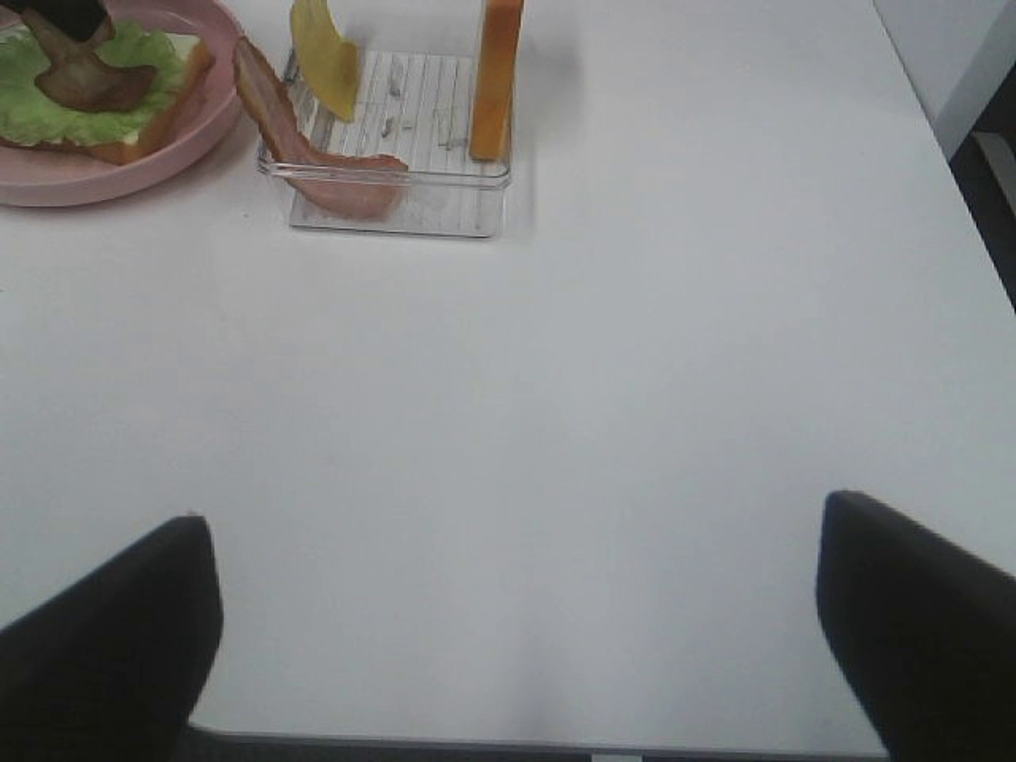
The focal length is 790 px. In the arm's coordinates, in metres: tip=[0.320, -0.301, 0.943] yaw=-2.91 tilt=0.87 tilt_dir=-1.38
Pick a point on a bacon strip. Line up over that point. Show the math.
Bacon strip: pixel (354, 199)
Going straight down, the gripper lands at: (466, 701)
Error right in the picture ~ -0.067 m
Error up in the picture ~ 0.253 m
Picture right, in the arm's axes = (cos(yaw), sin(yaw)) = (cos(-2.91), sin(-2.91)) = (-0.973, -0.230)
Picture up, in the arm's axes = (-sin(yaw), cos(yaw)) = (0.230, -0.973)
Move = error right * picture right + error up * picture up = -0.067 * (-0.973, -0.230) + 0.253 * (0.230, -0.973) = (0.123, -0.231) m
Target = tip + move = (0.320, -0.301) + (0.123, -0.231) = (0.443, -0.532) m
Distance to move = sqrt(0.123**2 + (-0.231)**2) = 0.262 m
Lined up before moving (within 0.02 m)? 0.262 >= 0.02, so no
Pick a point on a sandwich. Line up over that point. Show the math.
Sandwich: pixel (103, 96)
Going straight down, the gripper lands at: (466, 701)
Error right in the picture ~ -0.211 m
Error up in the picture ~ 0.315 m
Picture right, in the arm's axes = (cos(yaw), sin(yaw)) = (cos(-2.91), sin(-2.91)) = (-0.973, -0.230)
Picture up, in the arm's axes = (-sin(yaw), cos(yaw)) = (0.230, -0.973)
Move = error right * picture right + error up * picture up = -0.211 * (-0.973, -0.230) + 0.315 * (0.230, -0.973) = (0.278, -0.258) m
Target = tip + move = (0.320, -0.301) + (0.278, -0.258) = (0.598, -0.559) m
Distance to move = sqrt(0.278**2 + (-0.258)**2) = 0.379 m
Lined up before moving (within 0.02 m)? 0.379 >= 0.02, so no
